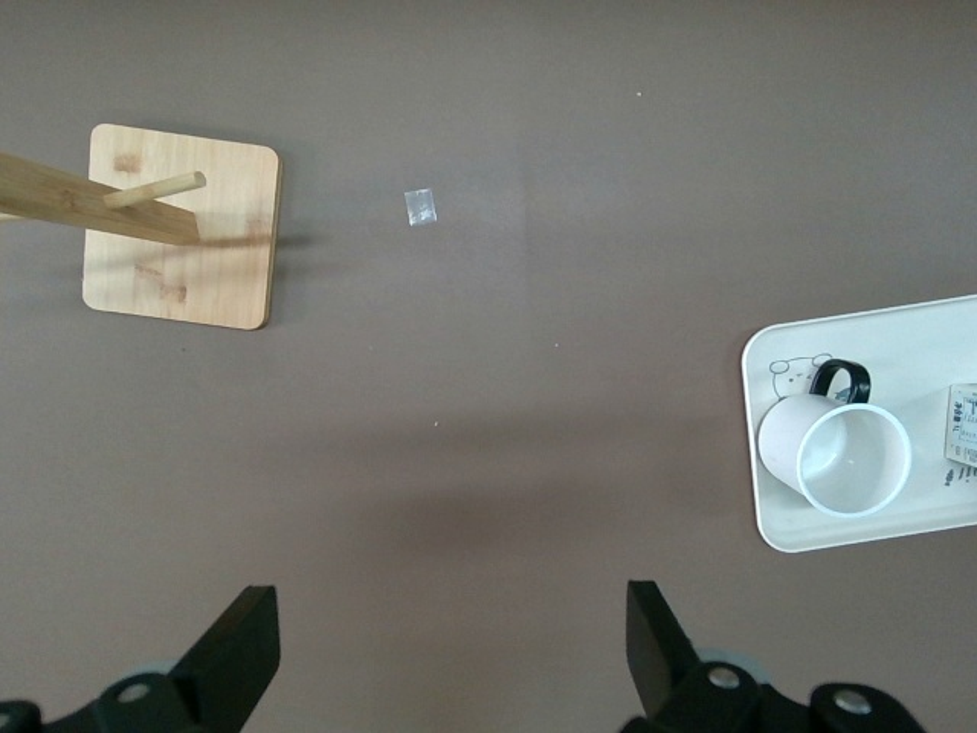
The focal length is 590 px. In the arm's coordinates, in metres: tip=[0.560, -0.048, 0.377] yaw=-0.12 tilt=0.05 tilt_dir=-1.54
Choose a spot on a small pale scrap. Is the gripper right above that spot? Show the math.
Small pale scrap: pixel (422, 213)
Spot straight below the gripper: (479, 385)
Offset right in the picture ≈ -0.047 m
Offset up in the picture ≈ 0.155 m
Picture right, in the arm's axes = (cos(yaw), sin(yaw)) = (cos(-0.12), sin(-0.12)) = (0.993, -0.120)
Picture up, in the arm's axes = (-sin(yaw), cos(yaw)) = (0.120, 0.993)
Move = offset right * picture right + offset up * picture up = -0.047 * (0.993, -0.120) + 0.155 * (0.120, 0.993) = (-0.028, 0.160) m
Goal = tip + move = (0.560, -0.048) + (-0.028, 0.160) = (0.532, 0.112) m
Distance to move = sqrt((-0.028)^2 + 0.160^2) = 0.162 m
Lined up (within 0.02 m)? 0.162 >= 0.02, so no
